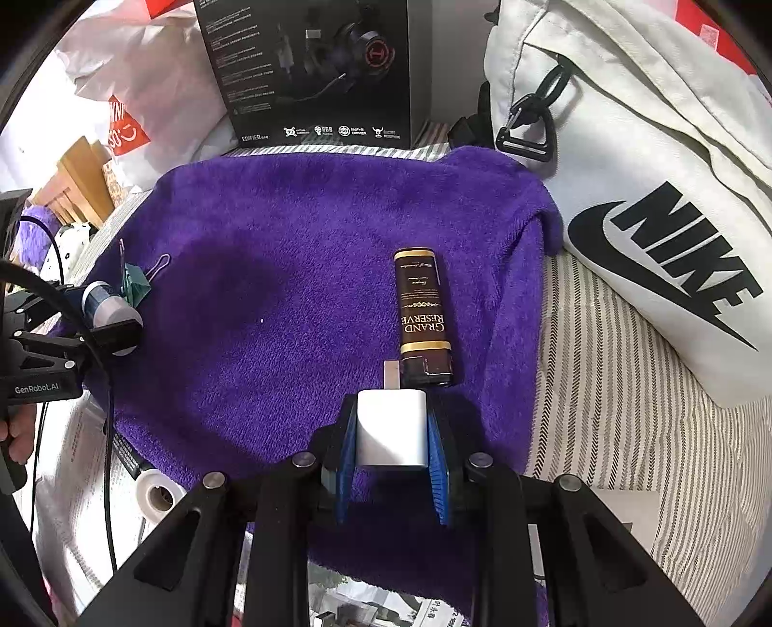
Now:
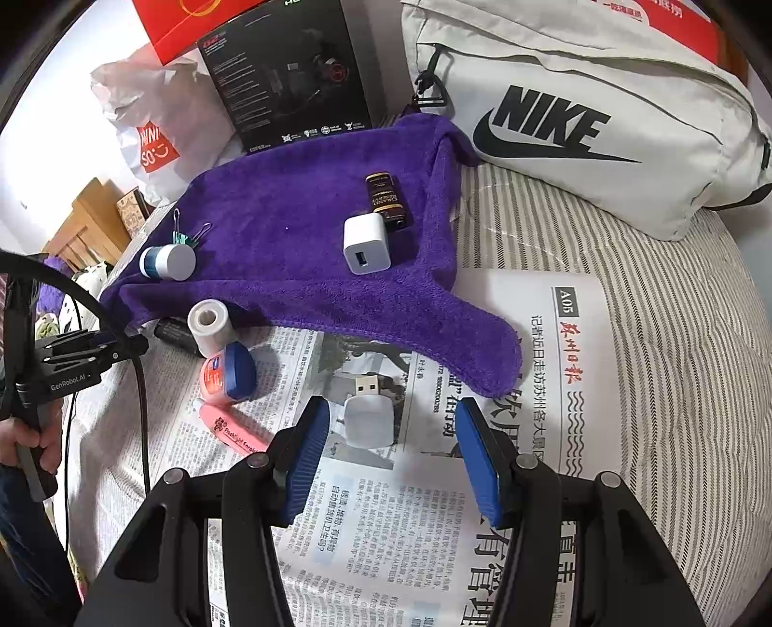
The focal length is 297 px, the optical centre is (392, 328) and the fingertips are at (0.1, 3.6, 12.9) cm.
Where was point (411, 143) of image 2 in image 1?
[474, 199]
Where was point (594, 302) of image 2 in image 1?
[644, 535]
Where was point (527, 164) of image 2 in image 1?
[631, 290]
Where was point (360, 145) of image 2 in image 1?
[394, 182]
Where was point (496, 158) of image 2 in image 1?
[589, 261]
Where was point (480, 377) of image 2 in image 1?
out of view
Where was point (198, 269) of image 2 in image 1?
[144, 339]
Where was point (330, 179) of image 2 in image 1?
[340, 228]
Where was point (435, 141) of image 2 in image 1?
[520, 221]
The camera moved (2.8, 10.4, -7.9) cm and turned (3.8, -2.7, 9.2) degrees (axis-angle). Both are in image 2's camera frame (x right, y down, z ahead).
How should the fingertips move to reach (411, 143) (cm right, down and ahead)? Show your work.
Match in image 1: (474, 199)
Lens distortion: too large to triangulate
Depth by eye ≈ 24.4 cm
Right of the camera ≈ 1.8 cm
Down from the camera ≈ -17.7 cm
From the fingertips = (right, down, depth) - fingertips = (1.8, -17.7, 24.4) - (0.1, 3.6, 12.9) = (1.7, -21.3, 11.5) cm
Between the fingers? no
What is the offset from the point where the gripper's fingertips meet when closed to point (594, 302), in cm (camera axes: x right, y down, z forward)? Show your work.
Match in image 1: (644, 535)
Lens distortion: too large to triangulate
Depth by eye ≈ 14.4 cm
Right of the camera ≈ 11.7 cm
Down from the camera ≈ -1.5 cm
From the fingertips = (right, down, depth) - fingertips = (11.7, -1.5, 14.4) - (0.1, 3.6, 12.9) = (11.6, -5.1, 1.5) cm
Between the fingers? no
